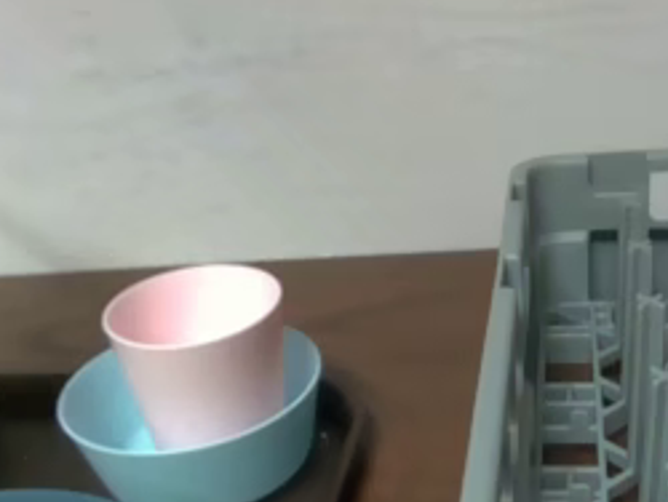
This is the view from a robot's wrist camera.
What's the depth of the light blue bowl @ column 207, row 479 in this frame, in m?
The distance from the camera to the light blue bowl @ column 207, row 479 is 0.360 meters.
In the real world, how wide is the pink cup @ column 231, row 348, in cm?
The span of the pink cup @ column 231, row 348 from edge to edge is 6.7 centimeters.
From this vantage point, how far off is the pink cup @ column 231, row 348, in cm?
The pink cup @ column 231, row 348 sits 34.5 centimeters from the camera.
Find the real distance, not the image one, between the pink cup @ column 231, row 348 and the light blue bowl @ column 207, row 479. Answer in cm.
A string stretched from the pink cup @ column 231, row 348 to the light blue bowl @ column 207, row 479 would measure 5.7 centimeters.
